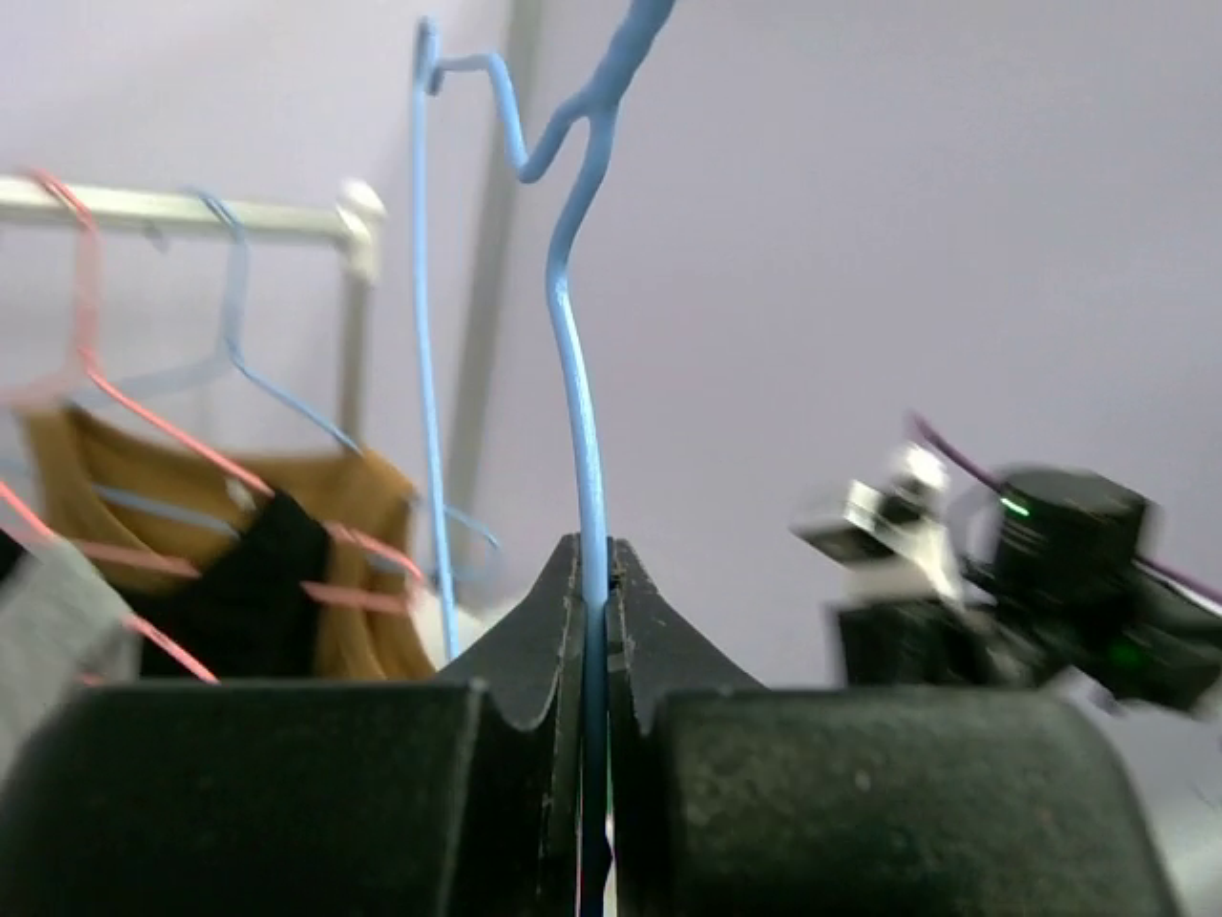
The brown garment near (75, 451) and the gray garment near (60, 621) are 241 mm apart.
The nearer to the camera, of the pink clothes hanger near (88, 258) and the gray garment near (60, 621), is the gray garment.
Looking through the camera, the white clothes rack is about 553 mm away.
